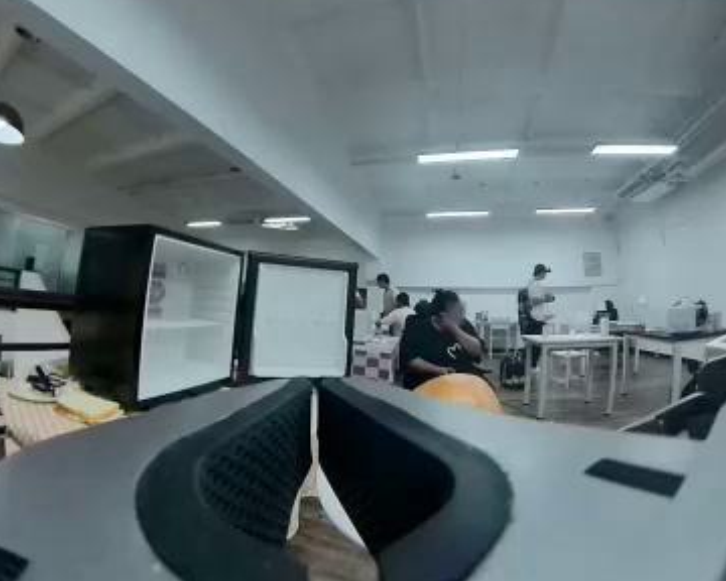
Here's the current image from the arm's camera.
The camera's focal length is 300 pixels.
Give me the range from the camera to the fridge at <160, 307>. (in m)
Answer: 0.92 metres.
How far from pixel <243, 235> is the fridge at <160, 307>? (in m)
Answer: 5.01 metres.
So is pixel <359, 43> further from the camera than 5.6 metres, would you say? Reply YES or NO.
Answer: NO.
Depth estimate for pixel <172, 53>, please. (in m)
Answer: 1.27 metres.
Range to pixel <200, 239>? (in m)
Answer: 0.82 metres.
